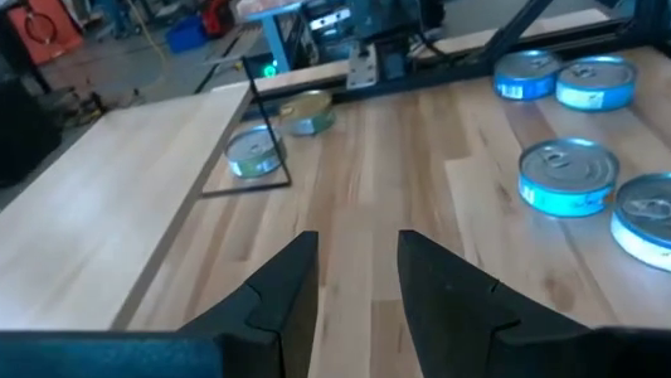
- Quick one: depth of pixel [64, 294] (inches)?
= 9.9
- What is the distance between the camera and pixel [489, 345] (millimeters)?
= 62
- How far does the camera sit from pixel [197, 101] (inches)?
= 17.7
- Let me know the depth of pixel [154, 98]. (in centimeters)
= 342.0
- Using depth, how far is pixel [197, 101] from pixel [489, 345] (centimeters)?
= 44.4
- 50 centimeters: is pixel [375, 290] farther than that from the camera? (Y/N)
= N.
